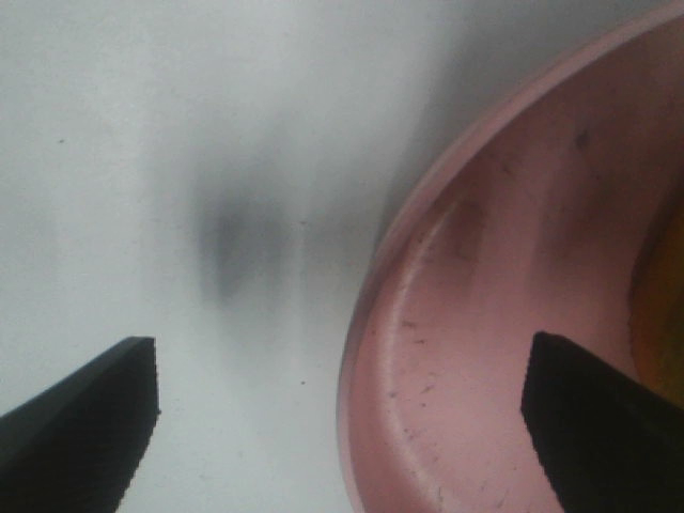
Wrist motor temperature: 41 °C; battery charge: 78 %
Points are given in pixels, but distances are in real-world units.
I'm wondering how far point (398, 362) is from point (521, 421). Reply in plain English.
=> Just about 2 in.
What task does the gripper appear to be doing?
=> Possibly reaching toward a pink dish; the exact task isn't clear.
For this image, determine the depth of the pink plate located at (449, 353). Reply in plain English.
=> Its depth is about 6 in.
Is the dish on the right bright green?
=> No, it's pink.
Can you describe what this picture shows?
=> A close view from above shows two dark gripper fingers over a pale, speckled surface and a pink dish with a raised rim, with part of an orange-brown object at the right edge.
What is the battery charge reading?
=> The battery charge is 78 %.
